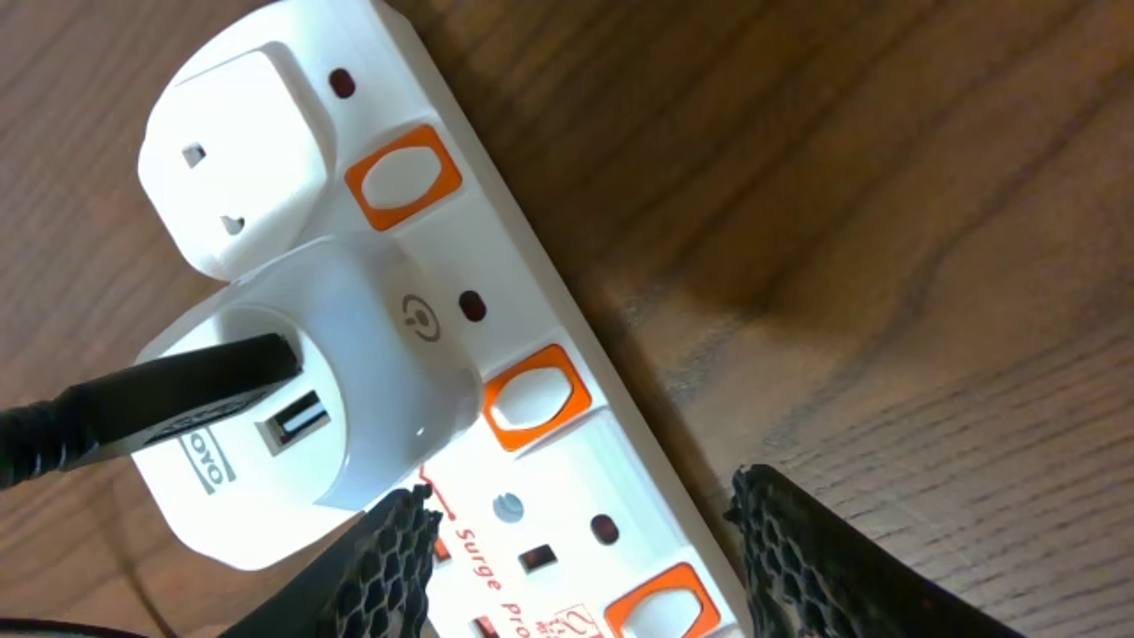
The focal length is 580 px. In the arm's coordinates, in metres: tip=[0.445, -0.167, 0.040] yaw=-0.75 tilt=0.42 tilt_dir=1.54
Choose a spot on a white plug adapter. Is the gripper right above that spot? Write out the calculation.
White plug adapter: at (332, 440)
Spot straight below the gripper: (596, 469)
Offset right in the image: about -0.036 m
Offset up in the image: about 0.015 m
Image right, in the arm's axes = (cos(yaw), sin(yaw)) = (cos(-0.75), sin(-0.75)) = (0.732, -0.682)
Image up, in the arm's axes = (-sin(yaw), cos(yaw)) = (0.682, 0.732)
Move = offset right * image right + offset up * image up = -0.036 * (0.732, -0.682) + 0.015 * (0.682, 0.732) = (-0.016, 0.036) m
Goal = tip + move = (0.445, -0.167) + (-0.016, 0.036) = (0.429, -0.131) m
Length of the move = sqrt((-0.016)^2 + 0.036^2) = 0.039 m
Lined up (within 0.02 m)? 0.039 >= 0.02, so no
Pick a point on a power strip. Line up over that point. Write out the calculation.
Power strip: at (309, 107)
Spot straight below the gripper: (596, 469)
Offset right in the image: about -0.060 m
Offset up in the image: about 0.075 m
Image right, in the arm's axes = (cos(yaw), sin(yaw)) = (cos(-0.75), sin(-0.75)) = (0.732, -0.682)
Image up, in the arm's axes = (-sin(yaw), cos(yaw)) = (0.682, 0.732)
Move = offset right * image right + offset up * image up = -0.060 * (0.732, -0.682) + 0.075 * (0.682, 0.732) = (0.007, 0.096) m
Goal = tip + move = (0.445, -0.167) + (0.007, 0.096) = (0.452, -0.071) m
Length of the move = sqrt(0.007^2 + 0.096^2) = 0.096 m
Lined up to begin with (within 0.02 m)? 0.096 >= 0.02, so no
